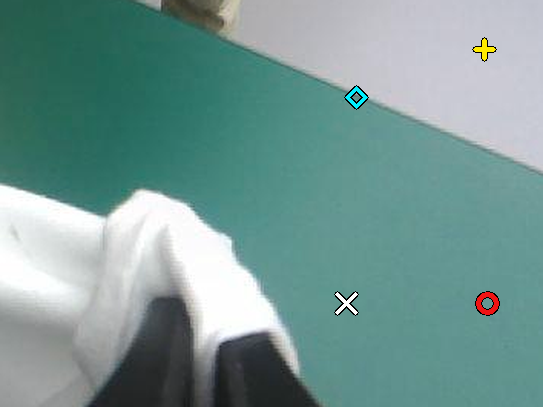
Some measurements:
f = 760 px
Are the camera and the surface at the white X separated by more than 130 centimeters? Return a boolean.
False
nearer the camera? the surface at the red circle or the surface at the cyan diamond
The surface at the red circle.
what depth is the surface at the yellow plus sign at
193.3 centimeters.
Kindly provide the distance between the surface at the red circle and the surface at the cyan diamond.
20.3 centimeters.
